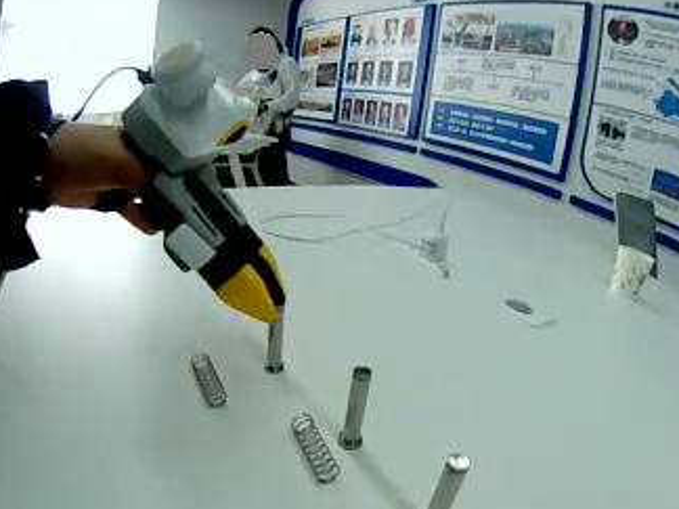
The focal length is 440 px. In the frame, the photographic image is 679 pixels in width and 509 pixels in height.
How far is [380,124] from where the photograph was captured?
3448mm

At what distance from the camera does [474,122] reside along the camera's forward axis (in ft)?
8.672

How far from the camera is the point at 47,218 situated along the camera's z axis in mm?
692

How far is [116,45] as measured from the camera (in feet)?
12.280

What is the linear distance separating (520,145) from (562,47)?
25.78 inches

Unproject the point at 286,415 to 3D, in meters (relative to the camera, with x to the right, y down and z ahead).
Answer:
(-0.037, 0.111, 0.289)

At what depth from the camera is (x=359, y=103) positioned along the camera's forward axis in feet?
11.969

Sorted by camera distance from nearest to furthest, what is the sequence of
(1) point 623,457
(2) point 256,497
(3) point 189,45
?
(2) point 256,497
(3) point 189,45
(1) point 623,457

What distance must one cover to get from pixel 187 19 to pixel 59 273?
457.1cm

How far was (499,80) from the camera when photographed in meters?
2.425

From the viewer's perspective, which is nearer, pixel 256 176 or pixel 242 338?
pixel 242 338

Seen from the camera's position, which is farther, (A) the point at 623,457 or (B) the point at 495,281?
(B) the point at 495,281

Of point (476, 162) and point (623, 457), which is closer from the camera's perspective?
point (623, 457)

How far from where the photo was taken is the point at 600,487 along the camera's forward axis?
242 millimetres

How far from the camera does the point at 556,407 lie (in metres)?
0.331

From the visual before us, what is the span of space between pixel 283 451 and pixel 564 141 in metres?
2.364

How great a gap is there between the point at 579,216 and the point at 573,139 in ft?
1.372

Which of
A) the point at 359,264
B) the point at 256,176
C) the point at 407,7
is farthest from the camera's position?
the point at 407,7

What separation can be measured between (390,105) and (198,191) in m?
3.230

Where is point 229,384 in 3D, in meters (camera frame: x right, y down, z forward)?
(-0.084, 0.096, 0.316)

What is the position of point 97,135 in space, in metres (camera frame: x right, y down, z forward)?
(-0.158, -0.086, 0.256)

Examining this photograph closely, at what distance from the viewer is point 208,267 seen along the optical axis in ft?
0.914

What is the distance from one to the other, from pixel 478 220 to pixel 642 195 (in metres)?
1.403
